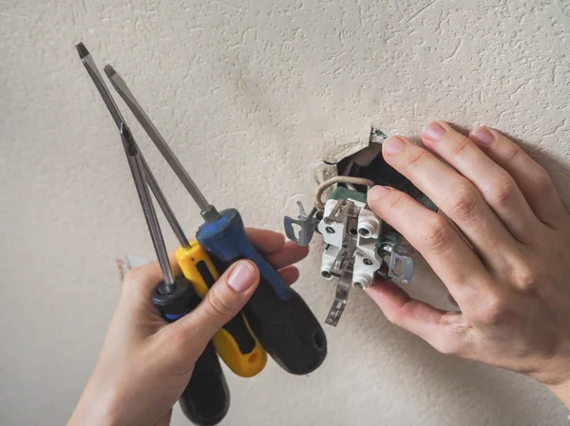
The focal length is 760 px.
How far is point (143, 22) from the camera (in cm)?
45.0
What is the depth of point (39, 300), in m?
0.667
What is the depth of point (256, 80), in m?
0.459
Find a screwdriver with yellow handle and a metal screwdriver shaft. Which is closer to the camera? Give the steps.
Screwdriver with yellow handle: pixel (201, 279), depth ≈ 48.2 cm
Metal screwdriver shaft: pixel (120, 120), depth ≈ 41.9 cm
Comparison: 41.9 < 48.2
Answer: metal screwdriver shaft
